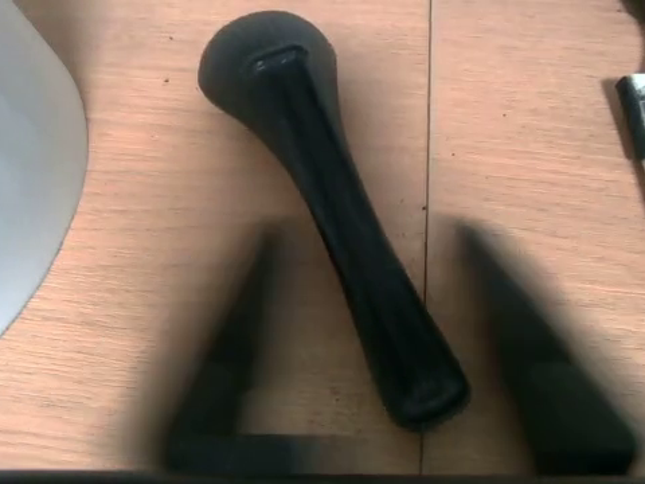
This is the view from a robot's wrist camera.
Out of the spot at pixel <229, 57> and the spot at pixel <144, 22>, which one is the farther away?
the spot at pixel <144, 22>
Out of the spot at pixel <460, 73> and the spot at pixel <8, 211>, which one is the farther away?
the spot at pixel <460, 73>
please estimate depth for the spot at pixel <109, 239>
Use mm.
about 143 millimeters
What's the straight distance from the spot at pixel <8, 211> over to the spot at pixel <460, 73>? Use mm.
about 148 millimeters
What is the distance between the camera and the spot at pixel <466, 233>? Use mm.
about 137 millimeters
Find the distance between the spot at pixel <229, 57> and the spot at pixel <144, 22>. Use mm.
about 56 millimeters
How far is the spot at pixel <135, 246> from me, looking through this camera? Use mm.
about 142 millimeters
